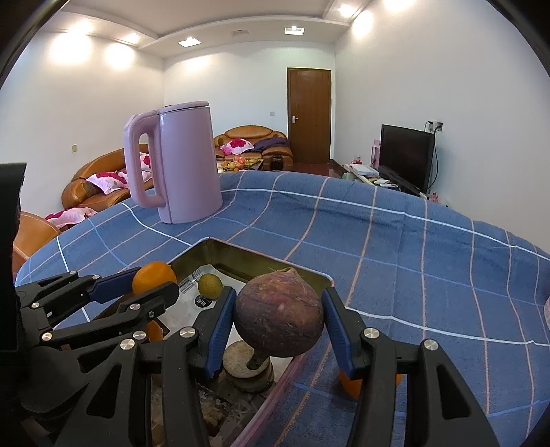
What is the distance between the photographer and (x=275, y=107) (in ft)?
11.587

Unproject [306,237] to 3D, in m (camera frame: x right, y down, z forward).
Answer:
(0.042, 0.000, 0.305)

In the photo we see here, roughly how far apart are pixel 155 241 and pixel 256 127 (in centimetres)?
380.9

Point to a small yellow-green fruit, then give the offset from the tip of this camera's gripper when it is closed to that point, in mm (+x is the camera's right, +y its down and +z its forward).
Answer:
(210, 285), offset (-67, 12, 67)

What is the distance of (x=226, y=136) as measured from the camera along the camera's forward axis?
3425 millimetres

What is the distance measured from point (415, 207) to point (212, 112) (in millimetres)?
4311

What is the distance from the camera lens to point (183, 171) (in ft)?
1.046

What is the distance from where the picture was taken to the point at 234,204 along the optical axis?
409 millimetres

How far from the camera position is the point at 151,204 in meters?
0.309

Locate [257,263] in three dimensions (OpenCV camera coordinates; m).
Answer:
(-0.019, 0.026, 0.204)

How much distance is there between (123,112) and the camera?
7.597 ft

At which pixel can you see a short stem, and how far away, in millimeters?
(257,360), 105 millimeters

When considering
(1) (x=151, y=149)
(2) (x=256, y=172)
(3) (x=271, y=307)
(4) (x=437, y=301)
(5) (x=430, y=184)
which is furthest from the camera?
(5) (x=430, y=184)

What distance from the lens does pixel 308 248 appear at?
0.284m

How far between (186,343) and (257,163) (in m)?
2.344

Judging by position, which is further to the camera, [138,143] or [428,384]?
[138,143]

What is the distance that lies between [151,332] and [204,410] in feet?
0.267

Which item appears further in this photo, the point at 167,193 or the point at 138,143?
the point at 167,193

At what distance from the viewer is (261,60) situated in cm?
302.3
